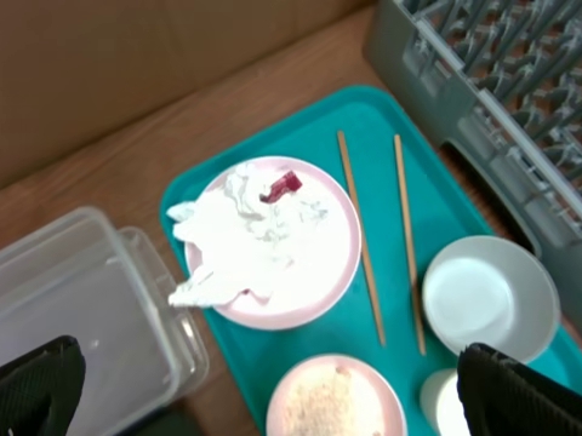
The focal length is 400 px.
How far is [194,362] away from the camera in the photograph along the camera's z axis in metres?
0.40

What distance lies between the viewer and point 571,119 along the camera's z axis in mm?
450

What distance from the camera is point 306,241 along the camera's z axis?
418mm

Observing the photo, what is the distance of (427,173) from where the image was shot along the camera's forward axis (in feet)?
1.47

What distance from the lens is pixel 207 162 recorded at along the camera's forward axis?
0.45m

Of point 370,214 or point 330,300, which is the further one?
point 370,214

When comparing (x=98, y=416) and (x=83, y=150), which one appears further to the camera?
(x=83, y=150)

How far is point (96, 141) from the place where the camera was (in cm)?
47.7

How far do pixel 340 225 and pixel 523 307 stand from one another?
195 millimetres

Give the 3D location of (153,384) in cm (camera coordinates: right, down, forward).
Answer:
(-14.2, 17.2, 39.8)

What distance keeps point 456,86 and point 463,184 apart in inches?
4.39

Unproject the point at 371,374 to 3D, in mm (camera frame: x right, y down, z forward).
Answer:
(71, 140, 354)

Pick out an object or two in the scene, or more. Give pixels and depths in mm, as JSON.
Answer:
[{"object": "little red wrapper", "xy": [280, 187], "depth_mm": 414}]

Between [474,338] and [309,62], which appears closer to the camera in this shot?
[474,338]

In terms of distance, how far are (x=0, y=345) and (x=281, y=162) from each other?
0.37 metres

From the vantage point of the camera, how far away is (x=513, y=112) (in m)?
0.46

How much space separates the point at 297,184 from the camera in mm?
418
